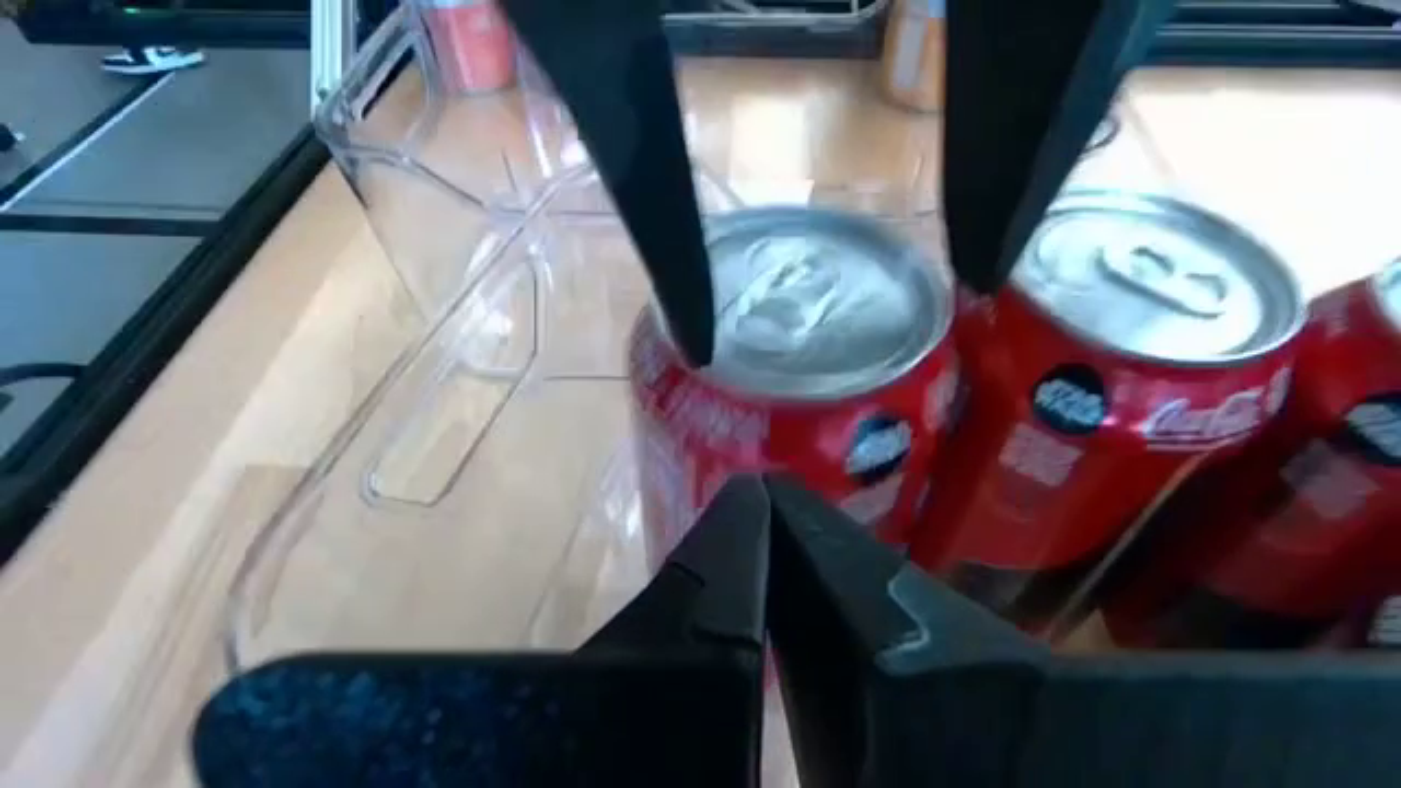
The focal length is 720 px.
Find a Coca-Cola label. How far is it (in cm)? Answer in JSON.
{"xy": [1067, 395], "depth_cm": 13.5}
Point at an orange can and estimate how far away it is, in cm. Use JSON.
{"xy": [911, 58], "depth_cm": 42.8}
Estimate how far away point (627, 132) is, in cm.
8.1
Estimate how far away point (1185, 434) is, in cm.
13.2
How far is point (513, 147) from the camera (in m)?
0.430
